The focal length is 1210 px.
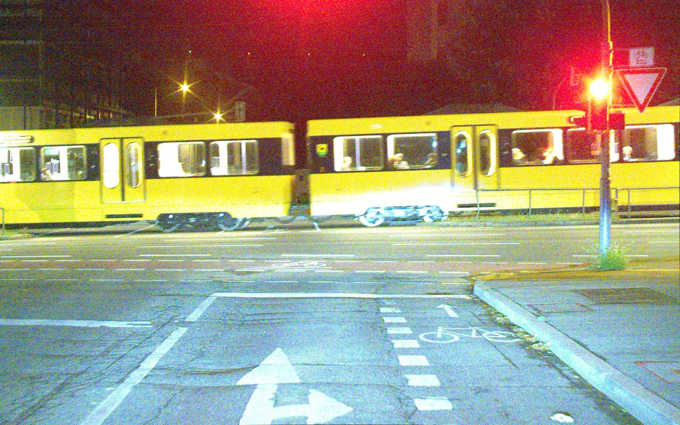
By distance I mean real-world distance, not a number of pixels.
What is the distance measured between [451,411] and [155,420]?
1.94 meters

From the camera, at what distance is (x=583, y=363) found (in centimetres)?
976

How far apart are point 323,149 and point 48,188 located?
29.5ft

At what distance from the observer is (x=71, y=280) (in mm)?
18260

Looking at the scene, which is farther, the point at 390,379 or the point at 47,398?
the point at 390,379

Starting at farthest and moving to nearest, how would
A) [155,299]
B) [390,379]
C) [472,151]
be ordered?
[472,151], [155,299], [390,379]

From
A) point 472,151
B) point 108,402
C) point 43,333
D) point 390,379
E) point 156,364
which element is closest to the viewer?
point 108,402

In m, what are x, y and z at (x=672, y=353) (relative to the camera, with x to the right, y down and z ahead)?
(2.67, 1.15, 9.68)

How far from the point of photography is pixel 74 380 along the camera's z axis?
8.98 meters

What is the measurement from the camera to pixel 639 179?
37131mm

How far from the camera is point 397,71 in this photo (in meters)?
72.0

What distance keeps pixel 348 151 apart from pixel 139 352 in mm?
27578

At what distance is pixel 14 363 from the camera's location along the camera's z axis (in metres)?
9.81

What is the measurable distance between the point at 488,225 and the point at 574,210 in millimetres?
3677

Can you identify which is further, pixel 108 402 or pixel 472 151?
pixel 472 151

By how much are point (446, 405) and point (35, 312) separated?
675 cm

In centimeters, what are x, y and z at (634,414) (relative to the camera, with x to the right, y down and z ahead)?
(192, 133, 786)

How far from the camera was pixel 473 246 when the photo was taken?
27372mm

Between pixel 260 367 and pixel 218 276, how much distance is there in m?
9.57

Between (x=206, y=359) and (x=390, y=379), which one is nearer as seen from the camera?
(x=390, y=379)

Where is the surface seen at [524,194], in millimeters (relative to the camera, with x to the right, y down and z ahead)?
(5774, -421, 37485)

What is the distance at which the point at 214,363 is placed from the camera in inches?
399

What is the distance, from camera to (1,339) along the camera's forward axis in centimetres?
1125
